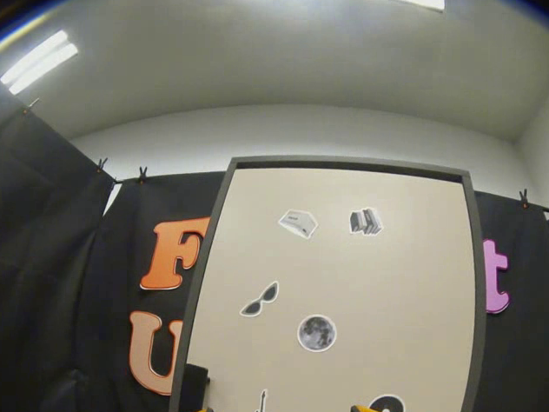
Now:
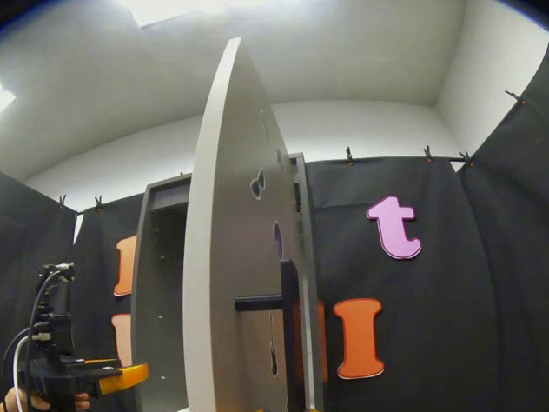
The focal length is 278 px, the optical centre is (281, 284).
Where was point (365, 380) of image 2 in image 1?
out of view
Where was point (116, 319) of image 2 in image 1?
[136, 317]
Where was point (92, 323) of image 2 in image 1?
[106, 316]
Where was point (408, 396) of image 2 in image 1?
out of view
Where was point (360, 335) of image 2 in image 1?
hidden
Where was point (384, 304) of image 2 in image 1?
hidden
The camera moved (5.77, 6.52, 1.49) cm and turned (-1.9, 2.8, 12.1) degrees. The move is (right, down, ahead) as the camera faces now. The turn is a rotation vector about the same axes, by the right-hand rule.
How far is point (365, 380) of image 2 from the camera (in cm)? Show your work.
Same point in image 1: out of view, so can't triangulate
Estimated depth: about 57.7 cm
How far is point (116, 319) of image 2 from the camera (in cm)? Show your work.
Same point in image 1: (136, 317)
Lens distortion: too large to triangulate
Estimated depth: about 85.1 cm
